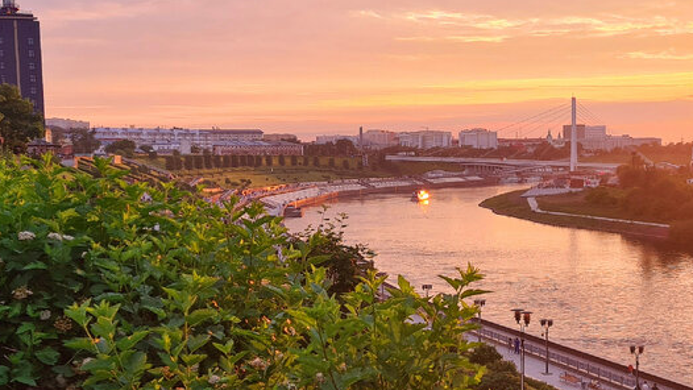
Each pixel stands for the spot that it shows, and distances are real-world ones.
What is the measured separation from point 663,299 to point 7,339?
48187 mm

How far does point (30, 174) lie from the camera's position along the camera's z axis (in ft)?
20.0

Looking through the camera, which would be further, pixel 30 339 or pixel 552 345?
pixel 552 345

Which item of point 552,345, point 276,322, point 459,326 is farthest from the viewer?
point 552,345

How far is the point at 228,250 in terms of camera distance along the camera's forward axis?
456cm

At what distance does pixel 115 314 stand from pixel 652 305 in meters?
46.9

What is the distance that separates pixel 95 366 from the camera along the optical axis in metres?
3.55

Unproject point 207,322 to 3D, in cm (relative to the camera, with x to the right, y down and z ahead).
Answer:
(-61, 57, 419)

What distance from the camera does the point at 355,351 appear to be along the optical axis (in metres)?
2.91

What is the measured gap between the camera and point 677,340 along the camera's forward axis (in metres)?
38.8

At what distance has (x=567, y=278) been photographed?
2218 inches

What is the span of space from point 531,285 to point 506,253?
14865 millimetres

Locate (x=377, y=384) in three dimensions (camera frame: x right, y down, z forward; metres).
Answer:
(0.10, 0.61, 2.93)

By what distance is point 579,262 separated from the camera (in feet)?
208

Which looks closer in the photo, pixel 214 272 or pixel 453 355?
pixel 453 355

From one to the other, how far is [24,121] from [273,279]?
63482mm

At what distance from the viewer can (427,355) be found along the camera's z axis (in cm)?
295

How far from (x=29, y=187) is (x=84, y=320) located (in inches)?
77.4

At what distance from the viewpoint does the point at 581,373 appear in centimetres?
3184

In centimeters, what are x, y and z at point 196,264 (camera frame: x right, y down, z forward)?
(-71, 34, 454)

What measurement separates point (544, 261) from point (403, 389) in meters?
63.0

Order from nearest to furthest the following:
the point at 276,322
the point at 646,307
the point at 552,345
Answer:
the point at 276,322, the point at 552,345, the point at 646,307

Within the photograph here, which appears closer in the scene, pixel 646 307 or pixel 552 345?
pixel 552 345
